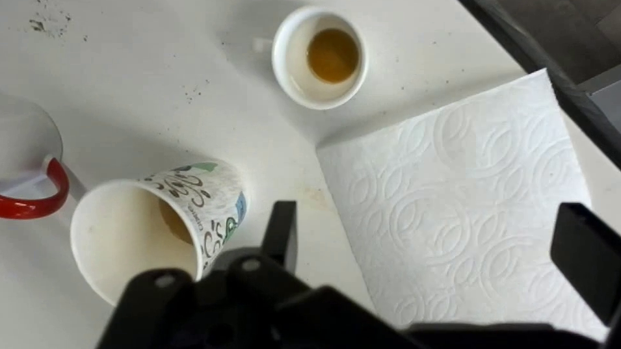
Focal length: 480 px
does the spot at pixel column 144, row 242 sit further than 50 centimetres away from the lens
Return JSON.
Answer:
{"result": false}
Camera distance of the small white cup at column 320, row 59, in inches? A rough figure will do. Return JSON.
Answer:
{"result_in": 13}
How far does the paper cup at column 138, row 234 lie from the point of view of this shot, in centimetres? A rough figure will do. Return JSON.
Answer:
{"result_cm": 34}
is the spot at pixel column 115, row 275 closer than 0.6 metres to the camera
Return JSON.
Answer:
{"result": true}
